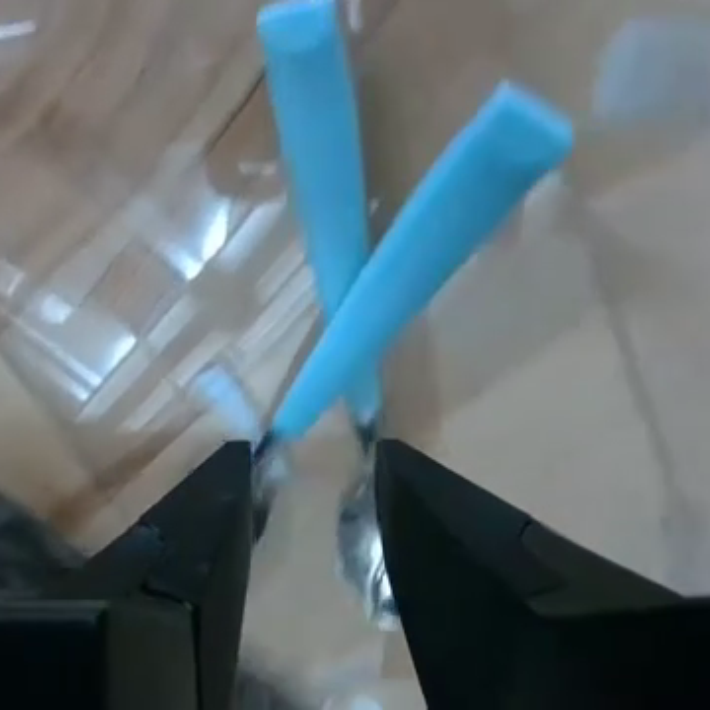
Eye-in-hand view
How long is the light-blue handle at column 513, row 144 please? A rough figure will do. Answer in a sentence. -> The length of the light-blue handle at column 513, row 144 is about 9 centimetres.
depth of the light-blue handle at column 513, row 144
A rough figure will do. Answer in a sentence. -> The scene depth at the light-blue handle at column 513, row 144 is 13 centimetres.
